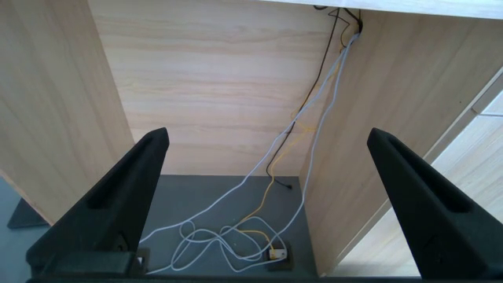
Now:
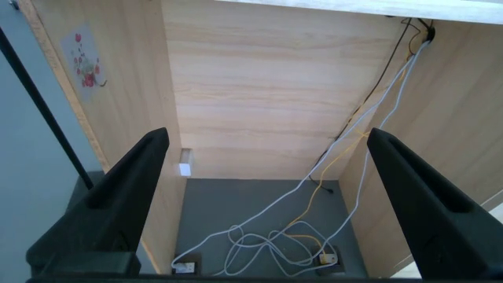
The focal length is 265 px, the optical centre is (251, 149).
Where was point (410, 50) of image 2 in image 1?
[342, 43]
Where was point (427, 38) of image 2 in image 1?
[358, 31]
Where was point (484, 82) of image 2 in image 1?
[393, 72]
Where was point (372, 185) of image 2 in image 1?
[320, 181]
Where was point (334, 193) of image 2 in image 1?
[293, 189]
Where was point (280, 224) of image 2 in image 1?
[234, 219]
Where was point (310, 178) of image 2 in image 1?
[268, 173]
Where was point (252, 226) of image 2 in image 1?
[204, 221]
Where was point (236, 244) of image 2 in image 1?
[186, 239]
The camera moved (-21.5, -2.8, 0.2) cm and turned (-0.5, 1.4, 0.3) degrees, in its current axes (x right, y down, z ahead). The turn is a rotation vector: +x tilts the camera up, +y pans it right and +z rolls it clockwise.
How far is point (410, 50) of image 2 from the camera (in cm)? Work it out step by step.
Match in image 1: (342, 43)
Lens distortion: small
Without the rotation = (342, 43) rotated by (0.5, -1.4, -0.3) degrees = (335, 41)
Shift in x = 335 - 410 = -75 px
Pixels from centre = 335 - 251 = 84 px
Depth = (focal length × move right - pixels from centre × move ahead) / shift = (265 × (-21.5) - 84 × 0.2) / (-75) = (-5697.5 - 16.8) / (-75) = -5714.3 / (-75) = 76.2 cm
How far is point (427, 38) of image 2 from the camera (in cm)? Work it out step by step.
Match in image 1: (358, 31)
Lens distortion: small
Without the rotation = (358, 31) rotated by (0.5, -1.4, -0.3) degrees = (350, 29)
Shift in x = 350 - 427 = -77 px
Pixels from centre = 350 - 251 = 99 px
Depth = (focal length × move right - pixels from centre × move ahead) / shift = (265 × (-21.5) - 99 × 0.2) / (-77) = (-5697.5 - 19.8) / (-77) = -5717.3 / (-77) = 74.3 cm
